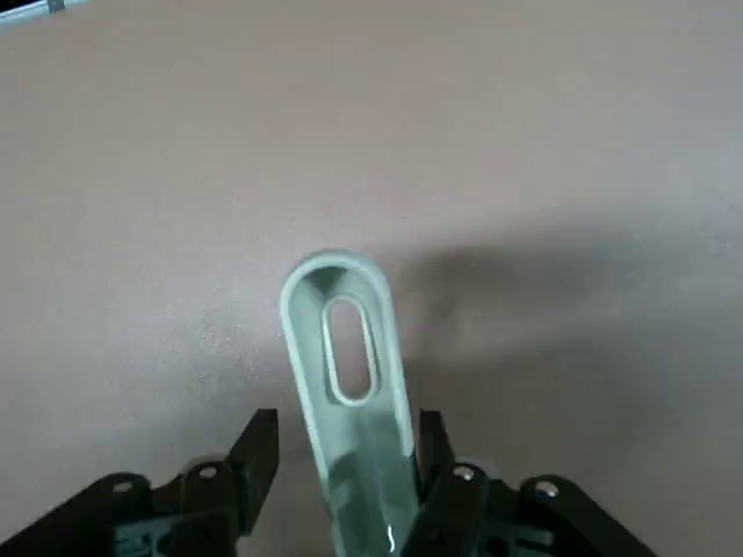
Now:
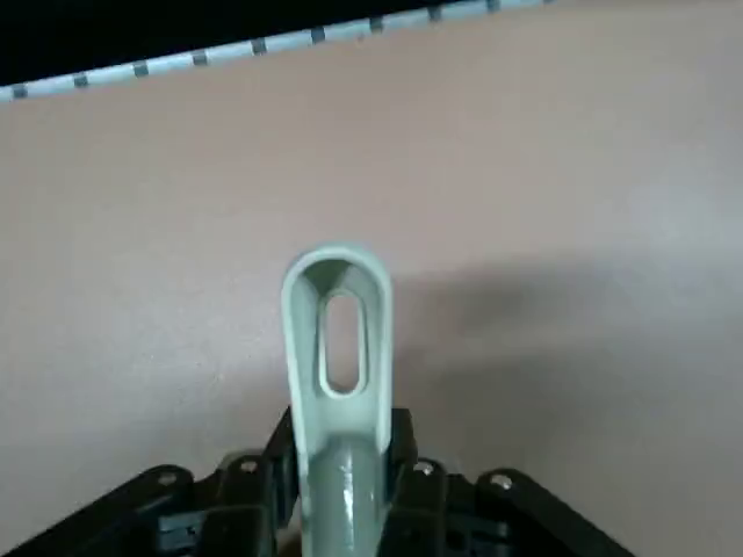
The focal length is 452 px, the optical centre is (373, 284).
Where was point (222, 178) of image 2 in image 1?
[236, 121]
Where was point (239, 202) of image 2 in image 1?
[259, 149]
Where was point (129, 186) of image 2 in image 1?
[128, 138]
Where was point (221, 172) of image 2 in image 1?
[235, 114]
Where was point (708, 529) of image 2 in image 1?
out of view
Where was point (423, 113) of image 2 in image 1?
[482, 21]
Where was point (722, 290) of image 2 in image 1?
out of view
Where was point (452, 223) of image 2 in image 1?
[526, 159]
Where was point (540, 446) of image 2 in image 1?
[652, 438]
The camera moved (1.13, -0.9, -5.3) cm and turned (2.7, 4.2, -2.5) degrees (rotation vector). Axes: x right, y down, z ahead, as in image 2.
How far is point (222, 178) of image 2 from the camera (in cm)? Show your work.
Same point in image 1: (236, 121)
Lens distortion: small
Corrected for the turn = (236, 121) rotated by (-2.7, -4.2, 2.5) degrees = (208, 134)
Disparity in y = 134 - 178 = -44 px
Pixels from centre = 134 - 284 = -150 px
Depth = (focal length * move down - pixels from centre * move ahead) / disparity = (452 * (-0.9) - (-150) * (-5.3)) / (-44) = (-406.8 - 795) / (-44) = -1201.8 / (-44) = 27.3 cm
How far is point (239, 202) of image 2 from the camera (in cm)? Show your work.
Same point in image 1: (259, 149)
Lens distortion: small
Corrected for the turn = (259, 149) rotated by (-2.7, -4.2, 2.5) degrees = (230, 164)
Disparity in y = 164 - 202 = -38 px
Pixels from centre = 164 - 284 = -120 px
Depth = (focal length * move down - pixels from centre * move ahead) / disparity = (452 * (-0.9) - (-120) * (-5.3)) / (-38) = (-406.8 - 636) / (-38) = -1042.8 / (-38) = 27.4 cm
